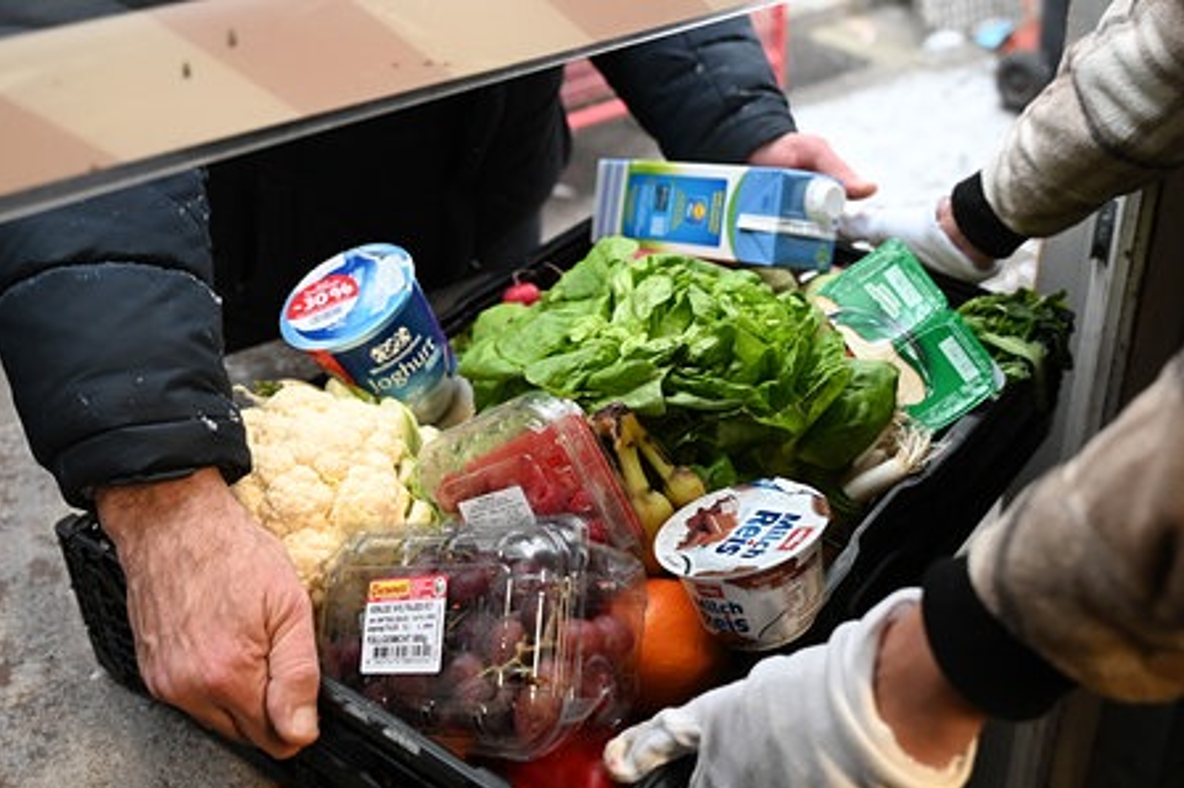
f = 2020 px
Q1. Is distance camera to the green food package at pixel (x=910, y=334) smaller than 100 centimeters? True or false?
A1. false

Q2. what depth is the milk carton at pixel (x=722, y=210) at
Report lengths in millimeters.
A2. 1459 millimeters

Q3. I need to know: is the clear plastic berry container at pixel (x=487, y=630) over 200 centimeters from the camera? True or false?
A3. false

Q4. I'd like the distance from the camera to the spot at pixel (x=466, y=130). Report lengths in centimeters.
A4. 158.9 centimeters

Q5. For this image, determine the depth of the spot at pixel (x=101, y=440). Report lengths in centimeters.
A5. 116.6 centimeters

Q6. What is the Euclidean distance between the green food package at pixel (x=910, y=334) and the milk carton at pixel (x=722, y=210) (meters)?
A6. 0.172 meters

